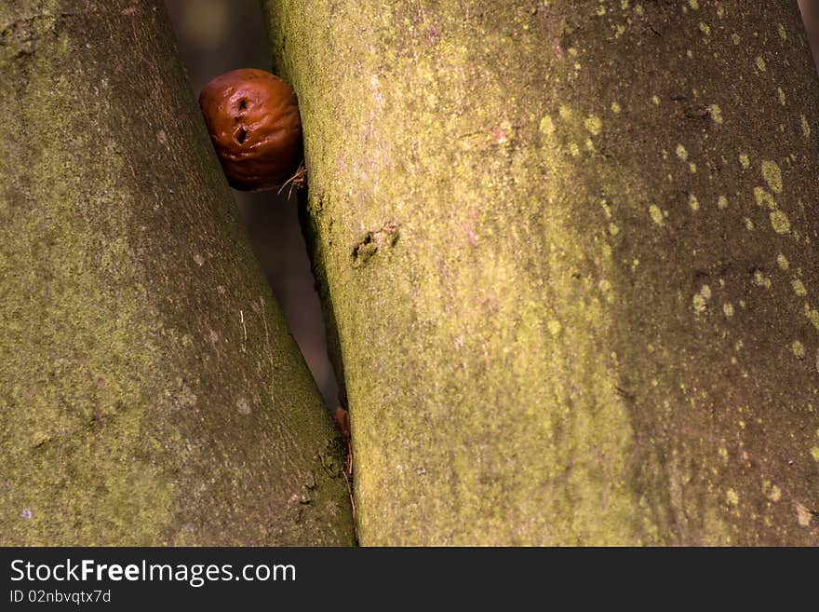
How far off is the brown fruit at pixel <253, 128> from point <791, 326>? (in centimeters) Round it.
Roughly 29 cm.
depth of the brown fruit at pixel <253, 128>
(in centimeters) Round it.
Close to 67 cm.
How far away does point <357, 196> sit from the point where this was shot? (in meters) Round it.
Point <357, 196> sits about 0.61 m away.
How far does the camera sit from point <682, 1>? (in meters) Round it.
That's 0.60 m.
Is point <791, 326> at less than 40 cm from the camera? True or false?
False
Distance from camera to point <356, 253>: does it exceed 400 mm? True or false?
True
